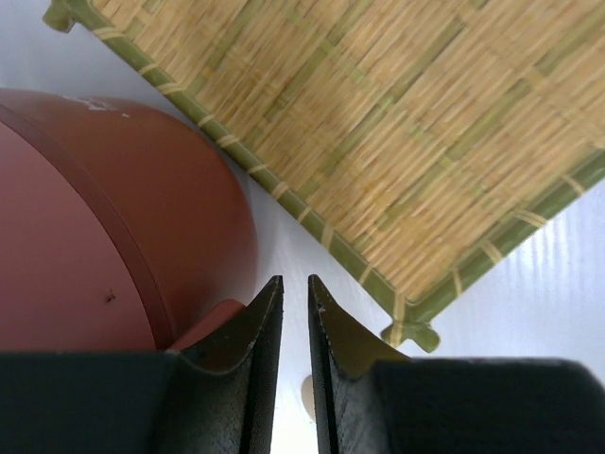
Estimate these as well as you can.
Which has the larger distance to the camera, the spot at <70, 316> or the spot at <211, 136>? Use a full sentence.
Of the spot at <70, 316> and the spot at <211, 136>, the one with the larger depth is the spot at <211, 136>.
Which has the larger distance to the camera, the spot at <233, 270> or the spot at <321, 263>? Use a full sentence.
Of the spot at <233, 270> and the spot at <321, 263>, the one with the larger depth is the spot at <321, 263>.
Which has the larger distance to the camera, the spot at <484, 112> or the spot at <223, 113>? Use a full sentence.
Of the spot at <484, 112> and the spot at <223, 113>, the one with the larger depth is the spot at <223, 113>.
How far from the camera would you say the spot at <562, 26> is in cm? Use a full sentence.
In this image, the depth of the spot at <562, 26> is roughly 13 cm.
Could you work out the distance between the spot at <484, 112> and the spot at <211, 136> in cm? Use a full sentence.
A string stretched from the spot at <484, 112> to the spot at <211, 136> would measure 12 cm.
